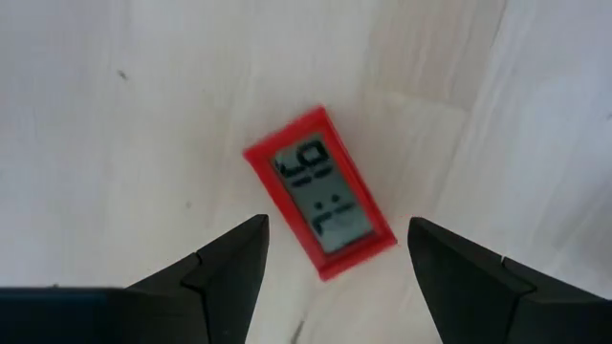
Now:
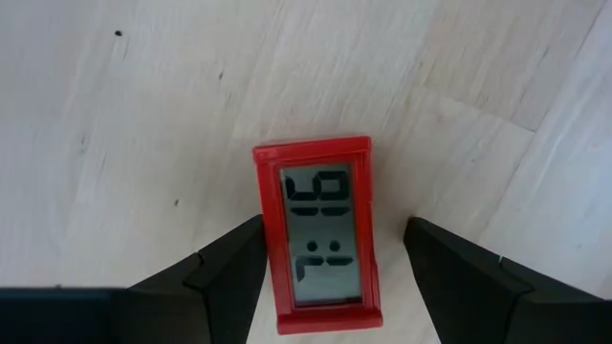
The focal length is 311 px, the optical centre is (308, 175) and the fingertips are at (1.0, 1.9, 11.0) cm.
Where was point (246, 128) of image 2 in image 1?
[237, 134]
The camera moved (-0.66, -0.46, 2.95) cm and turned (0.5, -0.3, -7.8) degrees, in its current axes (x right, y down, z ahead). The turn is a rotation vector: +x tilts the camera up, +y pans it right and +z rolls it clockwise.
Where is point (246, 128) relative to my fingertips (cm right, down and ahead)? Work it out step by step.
Same point in image 1: (237, 134)
Lens distortion: small
Without the rotation = (237, 134) rotated by (-0.5, 0.3, 7.8) degrees = (245, 128)
Parallax in x = 245 - 246 = -1 px, too small to triangulate
Depth ~ 9.1 cm
Right of the camera = (x - centre x) * depth / focal length = (246 - 308) * 9.1 / 311 = -1.8 cm
Down from the camera = (y - centre y) * depth / focal length = (128 - 175) * 9.1 / 311 = -1.4 cm
Offset = (right, down, depth) - fingertips = (-1.8, -1.4, 9.1) - (1.0, 1.9, 11.0) = (-2.8, -3.3, -1.9) cm
Is that point where the fingertips would close? no
